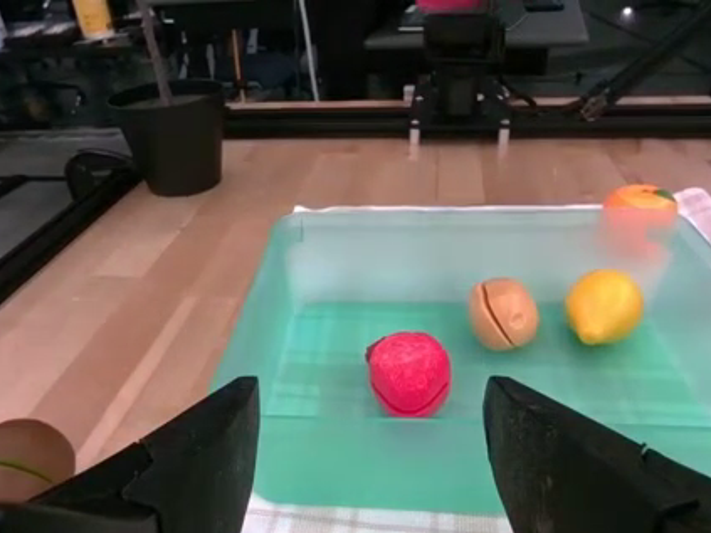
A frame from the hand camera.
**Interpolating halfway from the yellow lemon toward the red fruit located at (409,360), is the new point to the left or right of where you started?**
left

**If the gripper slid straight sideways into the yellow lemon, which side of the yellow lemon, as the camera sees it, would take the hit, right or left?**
left

